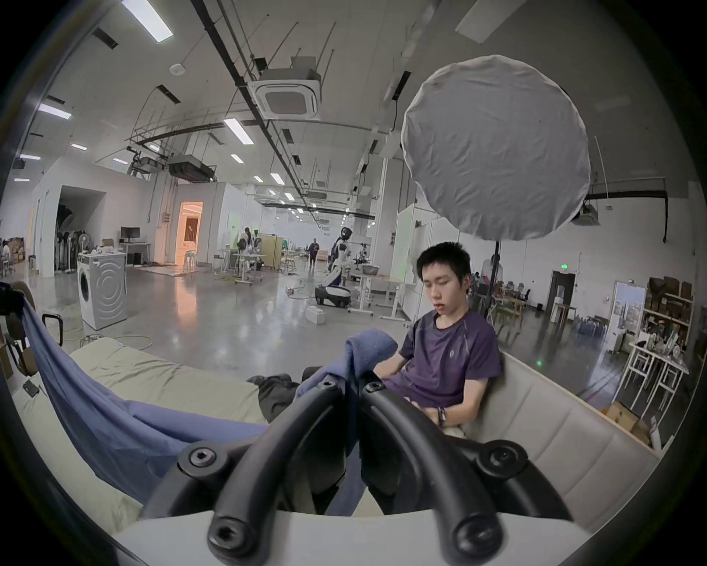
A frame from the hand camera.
What's the depth of the spot at (482,411) in this frame in m? Roughly is fine. Return JSON.
Answer: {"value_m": 0.6}
ok so the spot at (283,230) and the spot at (246,278), which one is further away from the camera in this shot
Return JSON.
Answer: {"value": "spot at (283,230)"}
How far off is the spot at (407,220) from whoever took this picture in m? Roughly is fine. Return JSON.
Answer: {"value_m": 3.9}
Find the distance between the spot at (446,410) and the camera. Answer in m. Roughly is fine. Return JSON.
Answer: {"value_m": 0.6}
The spot at (267,409) is how far from the spot at (407,220) in m? Roughly is fine. Return JSON.
Answer: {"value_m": 3.9}
Is the camera more than 1 m away from the spot at (290,352)? Return JSON.
Answer: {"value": true}
How much distance separates the camera from the spot at (267,409) in m? Roughly is fine. Return JSON.
Answer: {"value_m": 0.6}
